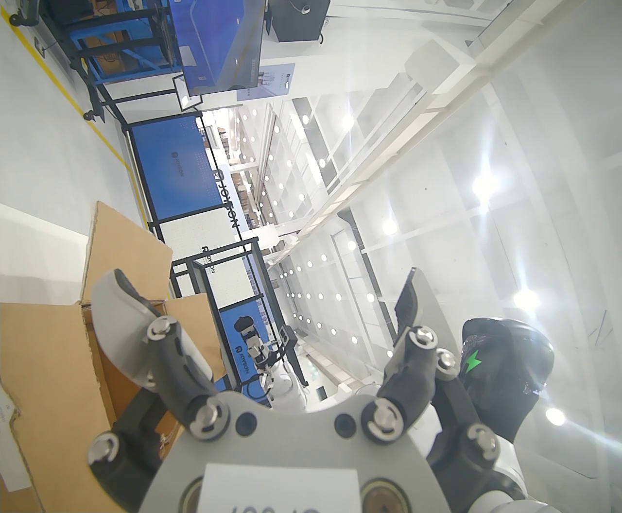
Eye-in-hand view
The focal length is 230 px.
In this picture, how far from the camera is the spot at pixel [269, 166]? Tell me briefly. It's roughly 21.2 ft from the lens.
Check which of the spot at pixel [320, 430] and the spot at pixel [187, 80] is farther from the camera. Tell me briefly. The spot at pixel [187, 80] is deeper.
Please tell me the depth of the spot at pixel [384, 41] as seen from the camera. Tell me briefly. Roughly 11.0 ft from the viewpoint.
